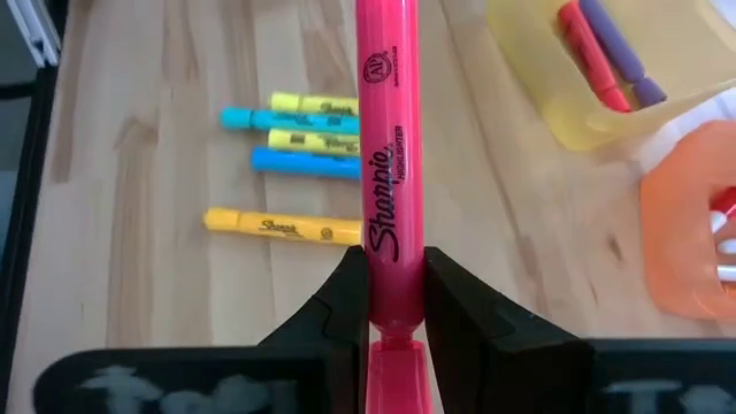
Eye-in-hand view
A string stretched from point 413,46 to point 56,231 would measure 33.1 centimeters.
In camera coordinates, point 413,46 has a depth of 9.8 centimeters.
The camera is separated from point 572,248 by 28.4 centimeters.
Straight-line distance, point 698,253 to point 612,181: 9.1 centimeters.
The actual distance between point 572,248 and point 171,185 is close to 32.2 centimeters.
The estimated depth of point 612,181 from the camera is 30.3 centimeters.
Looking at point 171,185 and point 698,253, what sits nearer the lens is point 698,253.
